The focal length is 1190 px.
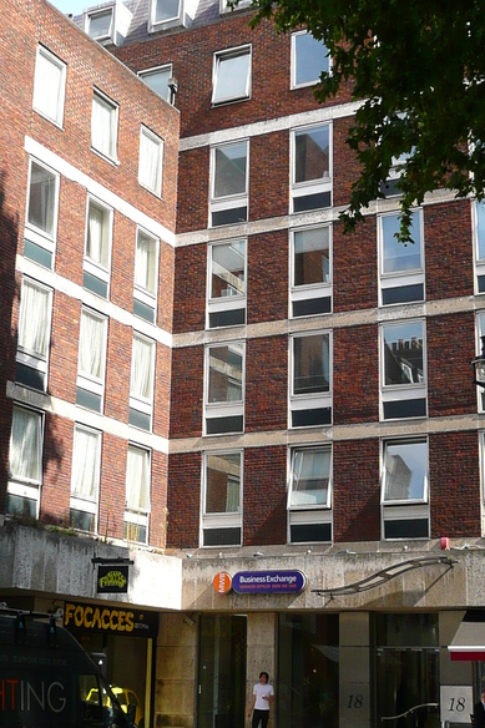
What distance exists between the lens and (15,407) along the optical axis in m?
26.5

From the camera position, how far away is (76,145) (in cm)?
2997

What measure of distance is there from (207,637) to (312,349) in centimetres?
795

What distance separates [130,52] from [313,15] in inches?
977

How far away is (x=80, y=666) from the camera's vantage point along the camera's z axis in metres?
15.6

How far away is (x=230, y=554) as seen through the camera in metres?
30.1

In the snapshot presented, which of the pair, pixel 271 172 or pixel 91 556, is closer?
pixel 91 556

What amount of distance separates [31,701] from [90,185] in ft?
59.2

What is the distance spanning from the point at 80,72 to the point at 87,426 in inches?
361

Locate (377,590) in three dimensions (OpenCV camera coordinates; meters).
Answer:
(3.15, 5.30, 27.99)

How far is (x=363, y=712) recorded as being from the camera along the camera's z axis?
28.2 metres

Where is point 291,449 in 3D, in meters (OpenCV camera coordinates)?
(1.23, 2.17, 30.29)

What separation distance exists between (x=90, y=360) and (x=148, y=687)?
8.65 metres

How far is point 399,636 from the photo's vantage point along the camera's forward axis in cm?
2844

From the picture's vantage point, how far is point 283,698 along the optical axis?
29.6 m

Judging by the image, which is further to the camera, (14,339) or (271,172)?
(271,172)

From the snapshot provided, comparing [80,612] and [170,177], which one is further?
[170,177]

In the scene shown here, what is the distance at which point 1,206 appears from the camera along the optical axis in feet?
85.9

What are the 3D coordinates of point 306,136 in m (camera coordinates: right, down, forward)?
(1.72, -6.16, 32.30)

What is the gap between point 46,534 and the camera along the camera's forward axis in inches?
1012

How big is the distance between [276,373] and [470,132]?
1819cm
